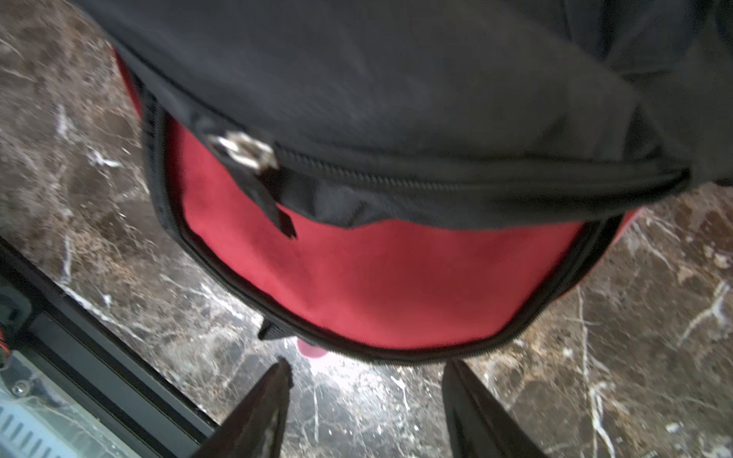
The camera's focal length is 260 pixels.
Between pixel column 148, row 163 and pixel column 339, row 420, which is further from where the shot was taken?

pixel column 339, row 420

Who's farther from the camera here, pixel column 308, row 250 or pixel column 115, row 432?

pixel column 115, row 432

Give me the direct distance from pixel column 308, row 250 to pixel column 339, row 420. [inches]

7in

